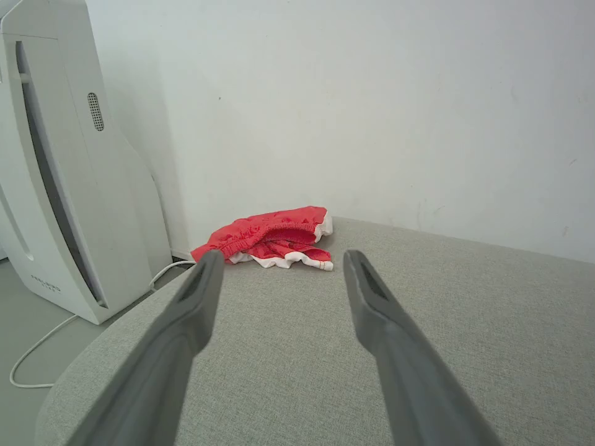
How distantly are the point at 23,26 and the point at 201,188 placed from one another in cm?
54.3

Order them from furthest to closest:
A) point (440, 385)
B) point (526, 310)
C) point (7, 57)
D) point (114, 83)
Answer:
point (114, 83)
point (7, 57)
point (526, 310)
point (440, 385)

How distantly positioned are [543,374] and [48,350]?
3.563 feet

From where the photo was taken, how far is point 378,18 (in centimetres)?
59.7

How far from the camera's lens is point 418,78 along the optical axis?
601 mm

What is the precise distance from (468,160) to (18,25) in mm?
928

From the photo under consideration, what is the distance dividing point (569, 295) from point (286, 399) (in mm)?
345

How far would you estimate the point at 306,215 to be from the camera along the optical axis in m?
0.489

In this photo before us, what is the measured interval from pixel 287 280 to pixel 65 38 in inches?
28.78

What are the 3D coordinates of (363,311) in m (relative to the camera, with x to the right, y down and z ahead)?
(0.018, 0.025, 0.084)

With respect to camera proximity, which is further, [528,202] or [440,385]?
[528,202]

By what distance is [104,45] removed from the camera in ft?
3.085

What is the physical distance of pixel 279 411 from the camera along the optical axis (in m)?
0.237

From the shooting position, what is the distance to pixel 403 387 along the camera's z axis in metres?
0.063

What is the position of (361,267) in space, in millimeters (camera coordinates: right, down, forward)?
(20, 15, 97)

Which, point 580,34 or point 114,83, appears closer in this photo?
point 580,34

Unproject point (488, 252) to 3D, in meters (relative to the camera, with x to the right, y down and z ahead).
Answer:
(0.286, 0.044, 0.449)

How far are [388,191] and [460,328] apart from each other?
454 millimetres

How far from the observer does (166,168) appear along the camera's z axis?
101.6 cm

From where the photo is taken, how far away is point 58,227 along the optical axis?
71.7 cm

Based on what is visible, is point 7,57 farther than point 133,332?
Yes

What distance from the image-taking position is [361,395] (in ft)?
0.792

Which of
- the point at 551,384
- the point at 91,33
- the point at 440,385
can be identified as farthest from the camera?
the point at 91,33
